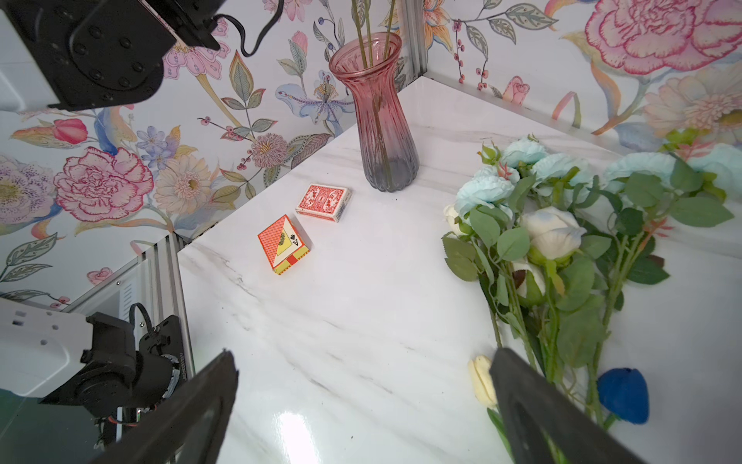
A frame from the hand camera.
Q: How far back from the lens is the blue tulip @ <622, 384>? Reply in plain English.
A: The camera is 9.3 in from the blue tulip @ <622, 384>.
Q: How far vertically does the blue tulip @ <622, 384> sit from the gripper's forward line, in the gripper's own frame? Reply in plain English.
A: I'd say 5.6 in down.
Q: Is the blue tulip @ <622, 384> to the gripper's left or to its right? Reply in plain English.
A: From what I can see, right.
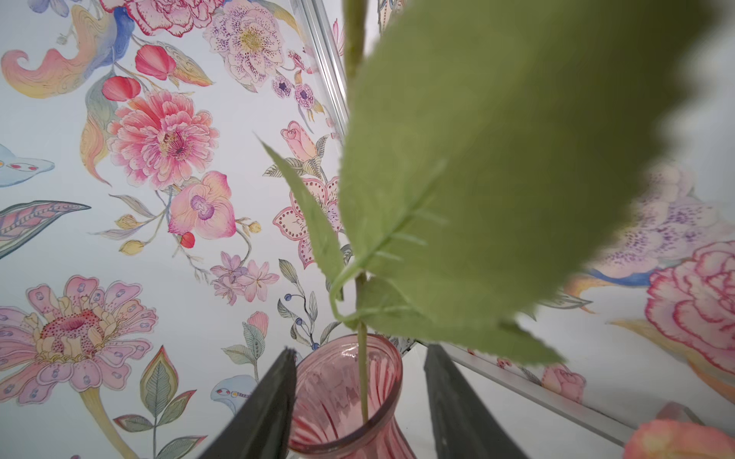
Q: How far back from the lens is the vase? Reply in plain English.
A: The camera is 5.9 in from the vase.
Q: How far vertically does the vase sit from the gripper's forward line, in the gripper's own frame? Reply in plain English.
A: I'd say 3.4 in down.
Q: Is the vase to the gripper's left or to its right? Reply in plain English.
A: From what I can see, left.
